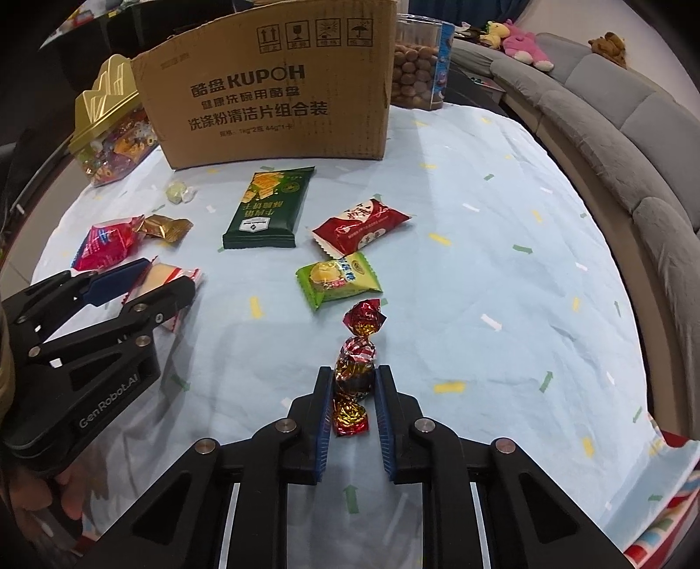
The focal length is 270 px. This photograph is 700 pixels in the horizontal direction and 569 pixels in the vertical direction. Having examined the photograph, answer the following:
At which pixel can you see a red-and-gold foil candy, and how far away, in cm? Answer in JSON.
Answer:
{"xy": [355, 358], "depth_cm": 10.8}

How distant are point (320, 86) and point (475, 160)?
163 mm

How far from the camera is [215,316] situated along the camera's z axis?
0.14m

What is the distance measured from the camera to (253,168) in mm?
214

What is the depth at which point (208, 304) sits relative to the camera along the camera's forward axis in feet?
0.48

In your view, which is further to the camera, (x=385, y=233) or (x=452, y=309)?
(x=385, y=233)

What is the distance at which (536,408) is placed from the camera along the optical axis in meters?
0.11

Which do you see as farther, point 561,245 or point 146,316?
point 561,245

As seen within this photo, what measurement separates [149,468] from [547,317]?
0.26m

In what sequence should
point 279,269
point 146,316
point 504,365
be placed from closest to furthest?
point 146,316 → point 504,365 → point 279,269

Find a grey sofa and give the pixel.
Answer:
[612,131]

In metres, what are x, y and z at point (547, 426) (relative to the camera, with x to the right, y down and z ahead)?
(0.105, 0.068, 0.107)

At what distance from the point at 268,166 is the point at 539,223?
0.24 metres

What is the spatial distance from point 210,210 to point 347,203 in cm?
11.2

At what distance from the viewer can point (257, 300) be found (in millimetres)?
148

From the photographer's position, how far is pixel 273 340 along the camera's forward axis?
136 millimetres

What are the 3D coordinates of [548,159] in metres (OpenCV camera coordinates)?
(0.246, -0.179, 0.240)

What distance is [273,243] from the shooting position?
165 millimetres

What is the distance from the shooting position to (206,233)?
0.576 ft
